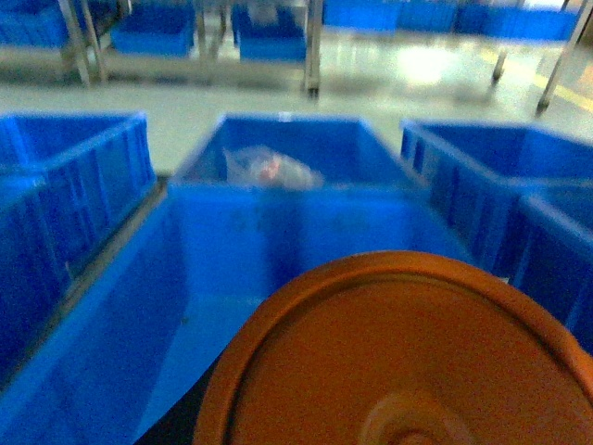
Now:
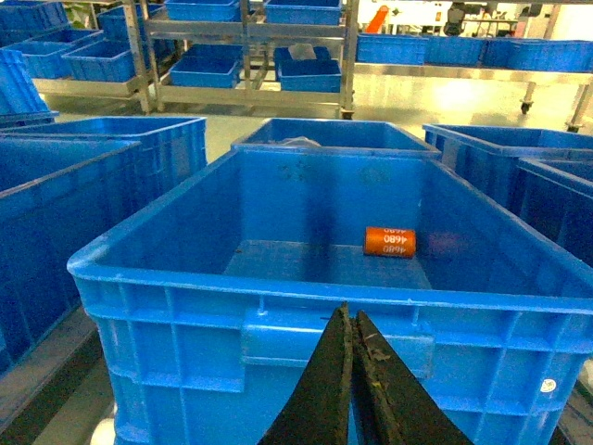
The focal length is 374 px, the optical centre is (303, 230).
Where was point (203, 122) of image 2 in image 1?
[143, 121]
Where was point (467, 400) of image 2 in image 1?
out of view
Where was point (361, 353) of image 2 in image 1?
on the gripper
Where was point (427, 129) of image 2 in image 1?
[405, 128]
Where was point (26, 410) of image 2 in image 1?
out of view
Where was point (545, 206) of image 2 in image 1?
[553, 262]
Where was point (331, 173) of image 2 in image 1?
[297, 221]
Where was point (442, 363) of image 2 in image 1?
out of view
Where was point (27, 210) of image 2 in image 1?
out of view
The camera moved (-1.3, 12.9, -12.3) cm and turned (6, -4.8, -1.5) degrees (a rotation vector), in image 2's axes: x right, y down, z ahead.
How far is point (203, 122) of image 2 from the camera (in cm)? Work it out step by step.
In image 1: (143, 121)
Lens distortion: small
With the camera's turn undone = (143, 121) rotated by (-6, 4.8, 1.5) degrees = (184, 162)
Shift in y = 162 − 122 = 40 px
Pixels from centre = 162 − 230 = -68 px
Depth = (focal length × move down − pixels from centre × move ahead) ÷ shift = (374 × 12.9 − (-68) × (-12.3)) ÷ 40 = (4824.6 − 836.4) ÷ 40 = 3988.2 ÷ 40 = 99.7 cm
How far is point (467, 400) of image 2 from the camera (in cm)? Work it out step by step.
In image 1: out of view, so can't triangulate
Depth by eye ≈ 22.7 cm
